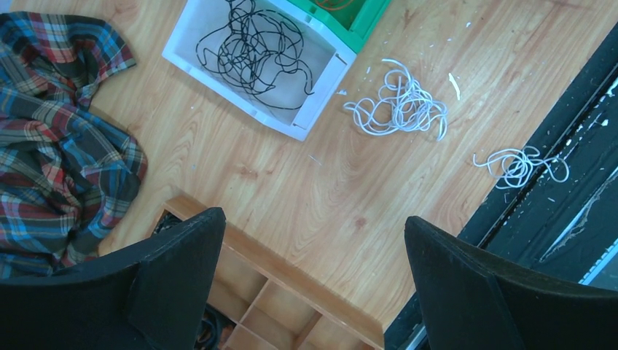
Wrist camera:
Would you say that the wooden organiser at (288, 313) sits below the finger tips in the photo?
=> Yes.
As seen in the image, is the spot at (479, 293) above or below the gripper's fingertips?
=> Below.
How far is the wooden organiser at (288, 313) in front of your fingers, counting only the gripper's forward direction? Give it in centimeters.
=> 6.1 centimeters.
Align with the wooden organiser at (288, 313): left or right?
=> Left.
